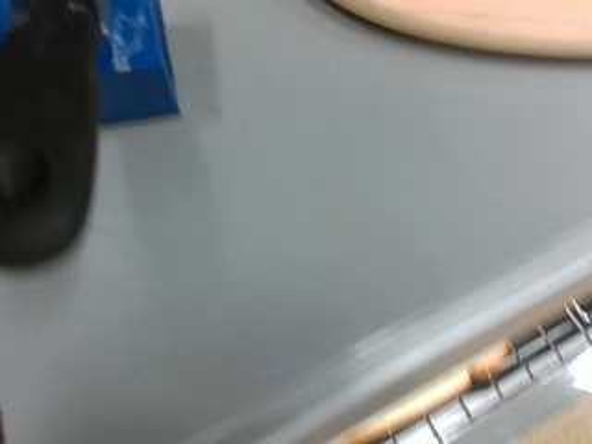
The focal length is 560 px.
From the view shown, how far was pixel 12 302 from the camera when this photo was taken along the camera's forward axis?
0.522 feet

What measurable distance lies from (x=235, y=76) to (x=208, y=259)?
2.61 inches

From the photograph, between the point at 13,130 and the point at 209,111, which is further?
the point at 209,111

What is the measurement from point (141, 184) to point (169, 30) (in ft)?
0.200

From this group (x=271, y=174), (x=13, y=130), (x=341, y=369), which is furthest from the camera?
(x=271, y=174)

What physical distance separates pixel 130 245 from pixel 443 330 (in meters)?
0.094

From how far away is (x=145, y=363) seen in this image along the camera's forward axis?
0.153 meters

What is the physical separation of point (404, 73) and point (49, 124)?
122 millimetres

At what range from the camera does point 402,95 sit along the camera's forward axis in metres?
0.190

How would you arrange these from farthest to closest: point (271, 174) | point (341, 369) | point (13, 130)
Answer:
1. point (271, 174)
2. point (341, 369)
3. point (13, 130)

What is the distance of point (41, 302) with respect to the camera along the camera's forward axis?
0.159 metres

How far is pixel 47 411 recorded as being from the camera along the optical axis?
14.8 centimetres

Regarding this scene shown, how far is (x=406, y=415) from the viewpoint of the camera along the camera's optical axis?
0.251 m

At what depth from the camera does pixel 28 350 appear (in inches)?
6.06

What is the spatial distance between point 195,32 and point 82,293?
9.8cm

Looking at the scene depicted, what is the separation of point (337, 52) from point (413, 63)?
26 millimetres

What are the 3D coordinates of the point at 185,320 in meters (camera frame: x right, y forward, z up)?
(-0.033, 0.158, -0.028)

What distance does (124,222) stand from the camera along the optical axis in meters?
0.170

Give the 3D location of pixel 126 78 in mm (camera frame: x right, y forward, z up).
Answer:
(-49, 155, 39)

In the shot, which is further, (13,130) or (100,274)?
(100,274)

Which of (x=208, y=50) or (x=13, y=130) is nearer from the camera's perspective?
(x=13, y=130)

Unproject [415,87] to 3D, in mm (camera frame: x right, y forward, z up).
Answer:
(37, 191, 45)

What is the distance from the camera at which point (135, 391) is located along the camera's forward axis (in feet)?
0.492
